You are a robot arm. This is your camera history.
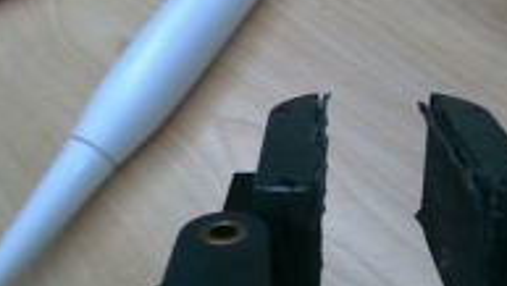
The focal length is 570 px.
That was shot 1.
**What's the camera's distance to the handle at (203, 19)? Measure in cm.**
19.5cm

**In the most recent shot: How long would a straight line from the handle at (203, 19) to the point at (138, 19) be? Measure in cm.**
4.3cm

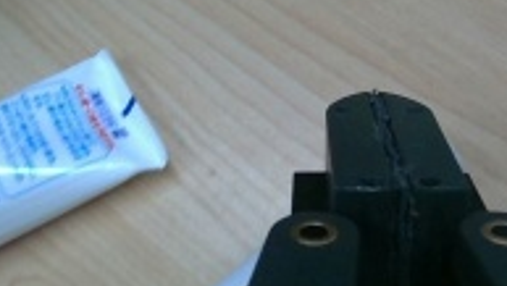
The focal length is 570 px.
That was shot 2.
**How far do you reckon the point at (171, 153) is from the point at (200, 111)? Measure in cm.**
1.9cm

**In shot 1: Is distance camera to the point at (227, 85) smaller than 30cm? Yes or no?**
Yes

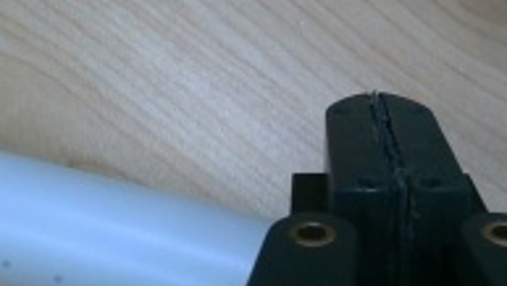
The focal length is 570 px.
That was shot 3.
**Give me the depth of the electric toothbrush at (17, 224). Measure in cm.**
11.6cm

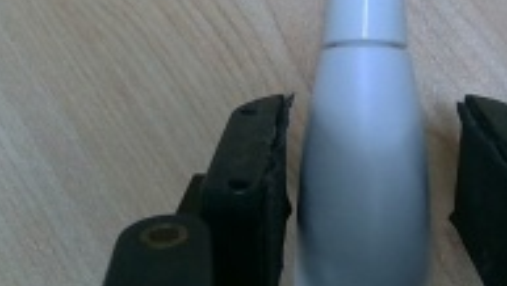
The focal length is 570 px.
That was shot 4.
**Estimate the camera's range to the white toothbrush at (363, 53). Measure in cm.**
8.4cm

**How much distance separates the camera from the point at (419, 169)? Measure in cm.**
8.5cm

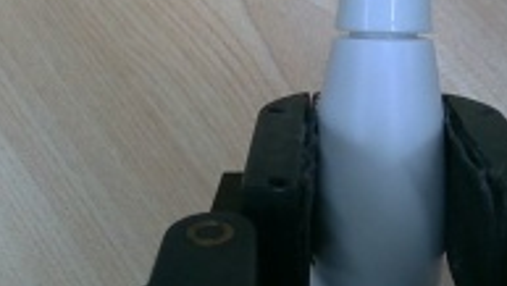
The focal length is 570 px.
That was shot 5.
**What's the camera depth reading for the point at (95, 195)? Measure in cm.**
15.7cm

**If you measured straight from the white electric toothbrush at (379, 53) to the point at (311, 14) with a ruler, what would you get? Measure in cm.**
6.3cm

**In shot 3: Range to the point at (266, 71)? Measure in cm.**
13.9cm

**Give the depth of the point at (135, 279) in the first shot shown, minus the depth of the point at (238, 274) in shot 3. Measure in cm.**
8.4cm

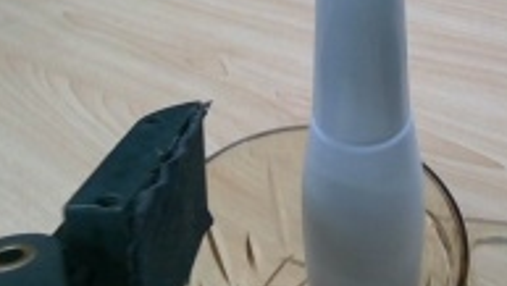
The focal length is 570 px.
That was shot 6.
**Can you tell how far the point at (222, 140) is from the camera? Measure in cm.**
31.2cm

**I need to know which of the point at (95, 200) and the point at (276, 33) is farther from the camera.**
The point at (276, 33)

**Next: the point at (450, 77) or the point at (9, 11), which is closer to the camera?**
The point at (450, 77)

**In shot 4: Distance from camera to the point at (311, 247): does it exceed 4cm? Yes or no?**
Yes

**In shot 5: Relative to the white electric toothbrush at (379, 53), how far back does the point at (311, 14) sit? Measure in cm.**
6.0cm

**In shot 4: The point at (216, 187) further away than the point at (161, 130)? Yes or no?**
No

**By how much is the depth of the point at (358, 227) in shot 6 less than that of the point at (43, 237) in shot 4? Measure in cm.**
2.3cm

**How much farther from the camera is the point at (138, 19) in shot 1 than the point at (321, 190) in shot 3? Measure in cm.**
13.8cm

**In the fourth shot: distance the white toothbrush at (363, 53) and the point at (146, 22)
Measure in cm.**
5.6cm

